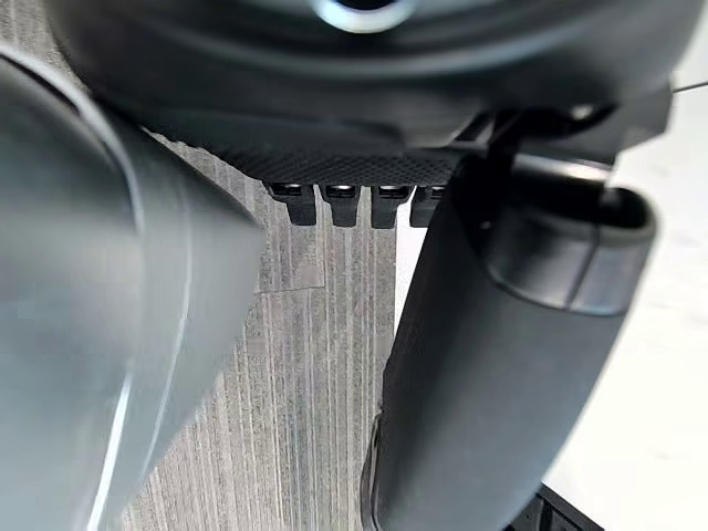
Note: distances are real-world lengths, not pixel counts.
Operator: Checking: how far is pixel (301, 391) from pixel (381, 152)? A rough figure will do. Tell me briefly.
Robot: About 61 centimeters apart.
Operator: which is nearer, pixel (301, 391) or pixel (677, 99)
Tell me briefly.
Robot: It's pixel (677, 99).
Operator: So how far away from us is pixel (509, 465) in this picture? A rough figure will do. Tell me briefly.
Robot: The depth is 5 centimeters.
Operator: In three-dimensional space, how far apart are pixel (21, 33) and pixel (509, 465)? A rough figure will do. Tell me briefly.
Robot: They're about 62 centimeters apart.
